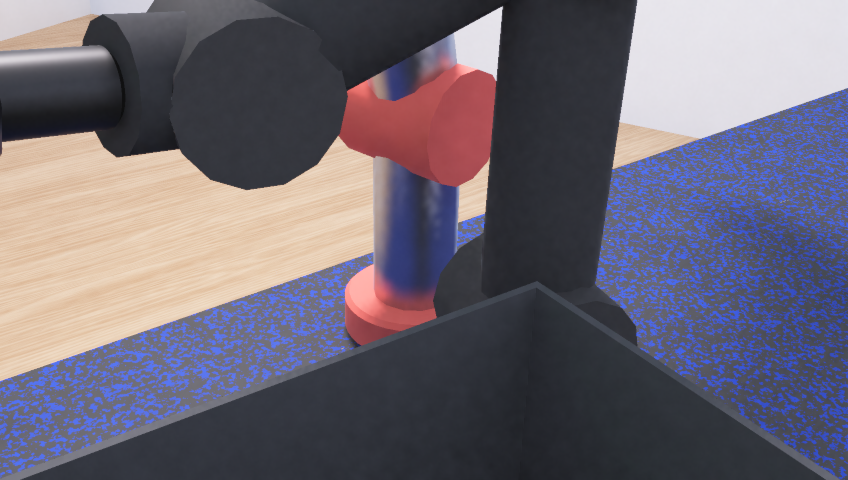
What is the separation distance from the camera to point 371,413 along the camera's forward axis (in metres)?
0.435

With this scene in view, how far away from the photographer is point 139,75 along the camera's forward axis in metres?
0.440

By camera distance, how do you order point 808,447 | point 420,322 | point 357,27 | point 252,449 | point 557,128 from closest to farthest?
1. point 252,449
2. point 357,27
3. point 557,128
4. point 808,447
5. point 420,322

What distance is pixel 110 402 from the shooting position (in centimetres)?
73.0

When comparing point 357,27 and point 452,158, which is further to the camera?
point 452,158

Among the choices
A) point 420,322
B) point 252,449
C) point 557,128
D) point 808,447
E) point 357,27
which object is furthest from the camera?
point 420,322

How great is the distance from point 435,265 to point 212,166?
12.72 inches

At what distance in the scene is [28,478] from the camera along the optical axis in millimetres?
344

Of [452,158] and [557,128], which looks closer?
[557,128]

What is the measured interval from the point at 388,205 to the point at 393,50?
10.92 inches

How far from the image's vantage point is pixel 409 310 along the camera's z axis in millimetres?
788

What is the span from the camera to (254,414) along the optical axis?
394 millimetres

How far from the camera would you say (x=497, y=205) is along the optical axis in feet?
1.763

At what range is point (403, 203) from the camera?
0.743 m

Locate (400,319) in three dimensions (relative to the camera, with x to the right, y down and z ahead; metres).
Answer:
(-0.019, 0.064, 0.776)

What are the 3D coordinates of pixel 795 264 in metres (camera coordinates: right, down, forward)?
(0.362, 0.024, 0.942)

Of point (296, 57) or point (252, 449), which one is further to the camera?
point (296, 57)

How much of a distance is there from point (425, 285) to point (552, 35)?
1.105ft

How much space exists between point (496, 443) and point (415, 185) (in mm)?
281

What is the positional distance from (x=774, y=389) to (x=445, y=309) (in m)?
0.319

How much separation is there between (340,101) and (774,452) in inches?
10.26

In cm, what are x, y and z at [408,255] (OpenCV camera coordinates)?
(-1.2, 1.2, 76.4)

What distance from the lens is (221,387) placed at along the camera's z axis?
2.459 feet
